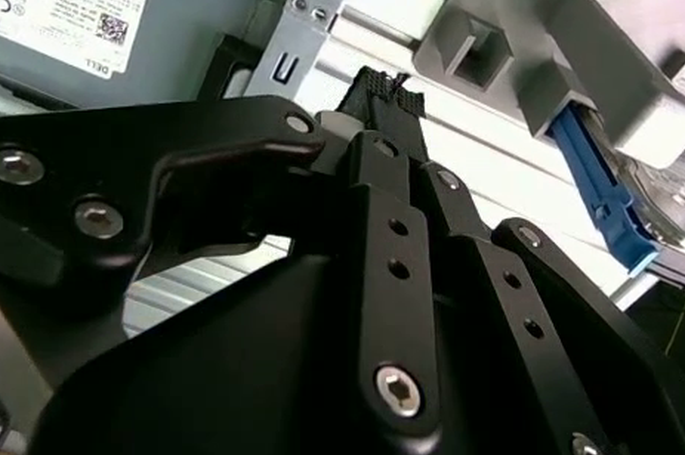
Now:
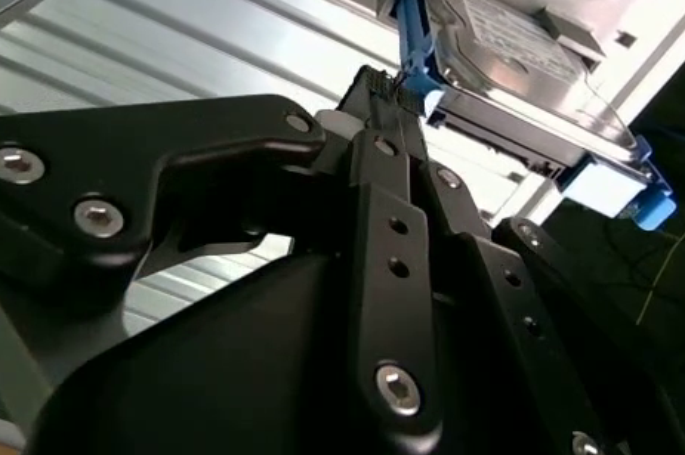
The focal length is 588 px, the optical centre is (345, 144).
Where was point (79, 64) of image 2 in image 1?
hidden
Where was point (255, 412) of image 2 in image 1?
on the gripper
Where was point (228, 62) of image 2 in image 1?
hidden
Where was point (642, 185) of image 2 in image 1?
out of view
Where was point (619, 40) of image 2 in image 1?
out of view
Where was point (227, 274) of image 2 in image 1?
hidden
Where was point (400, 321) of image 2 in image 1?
on the gripper
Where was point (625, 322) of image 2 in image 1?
on the gripper
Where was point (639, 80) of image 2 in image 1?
out of view
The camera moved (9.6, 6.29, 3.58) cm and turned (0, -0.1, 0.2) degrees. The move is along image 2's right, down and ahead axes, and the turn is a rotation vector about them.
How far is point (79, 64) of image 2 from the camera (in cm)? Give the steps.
Match in image 1: hidden, so can't triangulate
Depth by eye ~ 38.7 cm
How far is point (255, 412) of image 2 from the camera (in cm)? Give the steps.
Match in image 1: it moves with the camera, so can't triangulate
Depth by eye ~ 6.2 cm
